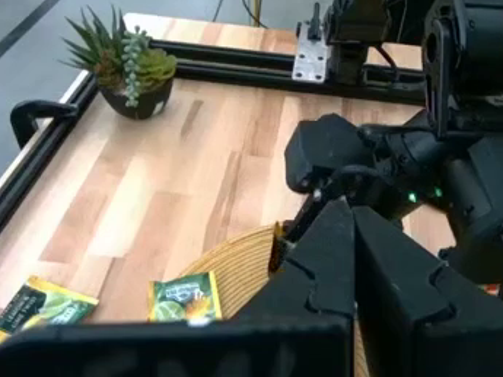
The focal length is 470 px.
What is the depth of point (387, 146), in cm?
34.4
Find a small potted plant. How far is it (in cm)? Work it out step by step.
Position in the image: (131, 67)
Endpoints: (97, 84), (143, 30)
Span in pixels = √((143 - 97)² + (84 - 30)²) = 71 px
True span ≈ 9.2 cm
Depth = focal length · true span / span in pixels = 470 · 9.2 / 71 = 60.9 cm
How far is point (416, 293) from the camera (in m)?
0.066
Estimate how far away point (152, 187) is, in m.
0.568
